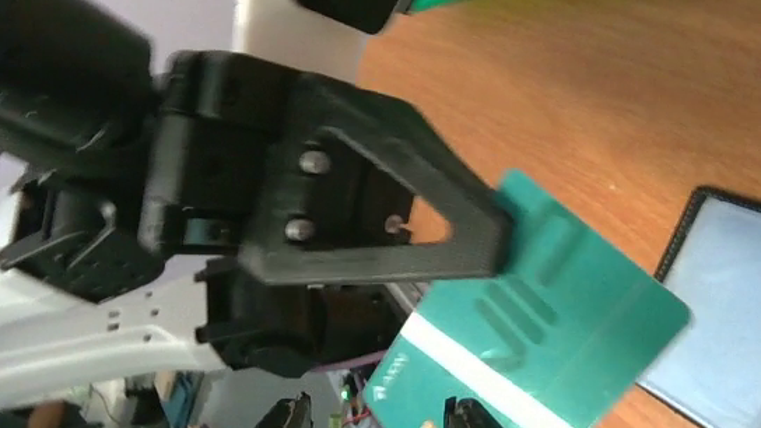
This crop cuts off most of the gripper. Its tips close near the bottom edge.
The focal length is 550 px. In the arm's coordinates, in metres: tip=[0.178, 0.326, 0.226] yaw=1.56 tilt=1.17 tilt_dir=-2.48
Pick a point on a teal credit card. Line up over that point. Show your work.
Teal credit card: at (547, 340)
Spot straight below the gripper: (563, 427)
Error right in the image: about 0.001 m
Error up in the image: about 0.019 m
Image right, in the arm's axes = (cos(yaw), sin(yaw)) = (cos(1.56), sin(1.56)) = (0.011, 1.000)
Image up, in the arm's axes = (-sin(yaw), cos(yaw)) = (-1.000, 0.011)
Move = error right * image right + error up * image up = 0.001 * (0.011, 1.000) + 0.019 * (-1.000, 0.011) = (-0.019, 0.001) m
New position = tip + move = (0.178, 0.326) + (-0.019, 0.001) = (0.159, 0.327) m
Distance to move = sqrt((-0.019)^2 + 0.001^2) = 0.019 m
Lined up already (within 0.02 m)? 0.019 < 0.02, so yes
